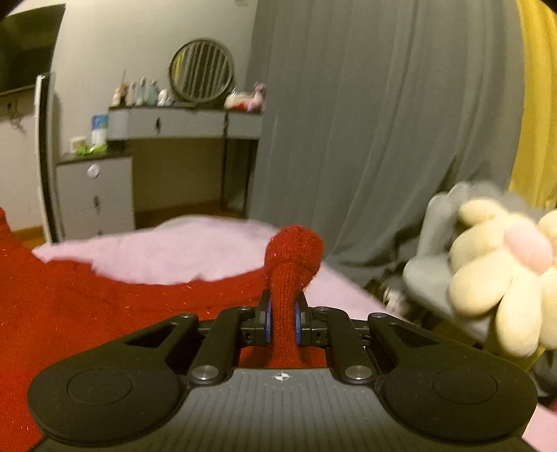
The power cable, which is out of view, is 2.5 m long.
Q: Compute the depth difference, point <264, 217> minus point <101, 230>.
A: Point <264, 217> is farther by 462 millimeters.
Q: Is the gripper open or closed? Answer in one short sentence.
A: The gripper is closed, with its fingers pinching red cloth.
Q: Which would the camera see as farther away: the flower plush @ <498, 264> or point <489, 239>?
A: Point <489, 239> is deeper.
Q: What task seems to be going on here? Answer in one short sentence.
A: The gripper seems to be lifting or folding a red cloth item.
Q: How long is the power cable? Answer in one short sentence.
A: The power cable is 2.5 m long.
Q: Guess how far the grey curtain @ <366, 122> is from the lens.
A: It's 924 millimeters away.
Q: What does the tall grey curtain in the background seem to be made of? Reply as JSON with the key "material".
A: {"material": "fabric"}
